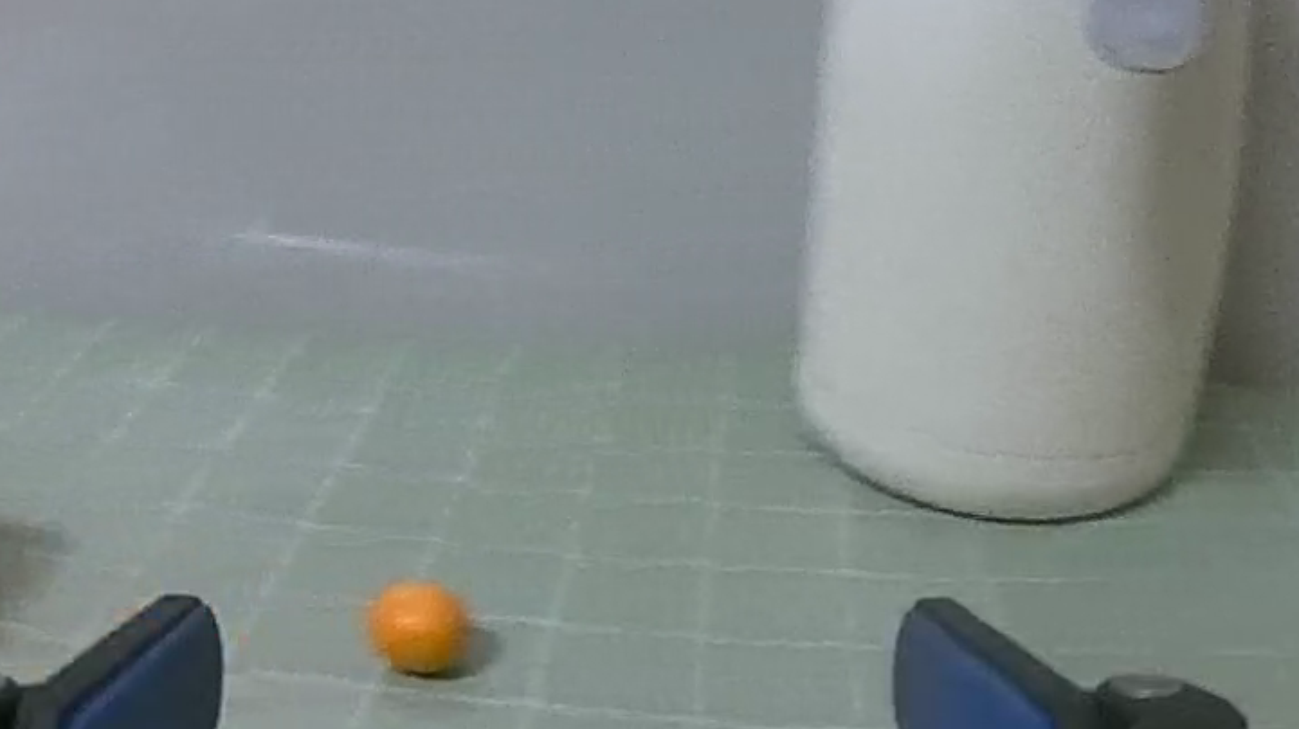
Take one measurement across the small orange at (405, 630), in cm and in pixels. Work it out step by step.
Real size ≈ 2.5 cm
Opposite edges: (364, 630), (476, 630)
Size in pixels = 476 - 364 = 112 px
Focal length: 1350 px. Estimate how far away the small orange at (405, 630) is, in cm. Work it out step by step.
Distance from the camera = focal length · real size / size in pixels = 1350 · 2.5 / 112 = 30.1 cm
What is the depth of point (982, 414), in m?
0.35
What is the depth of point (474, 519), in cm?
36.4
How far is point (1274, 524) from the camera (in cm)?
35.8
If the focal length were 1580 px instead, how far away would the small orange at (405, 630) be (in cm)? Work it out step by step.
Distance from the camera = focal length · real size / size in pixels = 1580 · 2.5 / 112 = 35.3 cm
